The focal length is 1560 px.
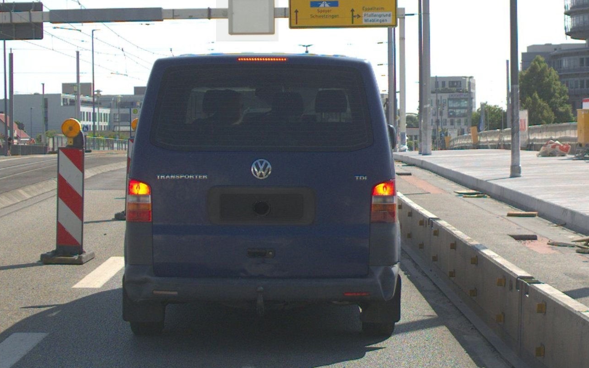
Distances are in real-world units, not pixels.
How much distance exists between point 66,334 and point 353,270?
2362mm

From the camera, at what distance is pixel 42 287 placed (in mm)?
14019

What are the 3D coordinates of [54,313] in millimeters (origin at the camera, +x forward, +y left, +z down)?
(12277, 1880, 1008)

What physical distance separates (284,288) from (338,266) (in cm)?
37

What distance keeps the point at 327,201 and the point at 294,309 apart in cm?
73

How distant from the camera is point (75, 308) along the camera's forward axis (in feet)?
41.3

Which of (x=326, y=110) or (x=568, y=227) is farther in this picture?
(x=568, y=227)

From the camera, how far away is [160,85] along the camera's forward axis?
33.3 ft

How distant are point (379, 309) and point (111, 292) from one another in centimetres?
401

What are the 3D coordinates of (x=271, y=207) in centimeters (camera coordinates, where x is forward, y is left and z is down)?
(1004, 15, 15)

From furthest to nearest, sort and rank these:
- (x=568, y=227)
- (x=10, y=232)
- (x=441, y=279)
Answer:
(x=568, y=227) → (x=10, y=232) → (x=441, y=279)

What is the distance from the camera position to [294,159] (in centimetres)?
1000

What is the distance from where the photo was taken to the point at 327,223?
9.99 metres

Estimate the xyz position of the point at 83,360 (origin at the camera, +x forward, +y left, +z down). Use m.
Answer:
(9.99, 1.34, 1.11)

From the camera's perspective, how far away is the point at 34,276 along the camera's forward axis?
15.1 m

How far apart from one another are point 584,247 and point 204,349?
1020 centimetres

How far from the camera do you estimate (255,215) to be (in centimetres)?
1004

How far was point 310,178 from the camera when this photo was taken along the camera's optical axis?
9.99 meters

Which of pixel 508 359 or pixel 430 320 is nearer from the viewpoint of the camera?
pixel 508 359

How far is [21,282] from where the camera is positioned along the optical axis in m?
14.4

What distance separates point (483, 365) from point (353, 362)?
0.82 metres

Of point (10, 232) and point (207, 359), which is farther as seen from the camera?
point (10, 232)

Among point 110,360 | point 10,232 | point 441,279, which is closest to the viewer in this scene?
point 110,360
